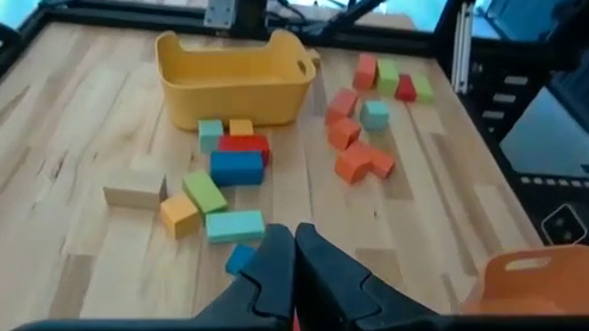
Prompt: What's the distance between the gripper's fingertips and the red block located at (254,142)?
[a] 8.6 inches
[b] 41.6 inches
[c] 14.5 inches
[d] 24.6 inches
Response: c

Prompt: How much more forward travel do the fingers need to be level with the blue block located at (235,169)?
[a] 4.1 inches
[b] 7.2 inches
[c] 12.7 inches
[d] 22.5 inches
Response: c

Prompt: how far sideways is the green block located at (198,186) from the tool tip
[a] right by 2.9 inches
[b] left by 2.9 inches
Response: b

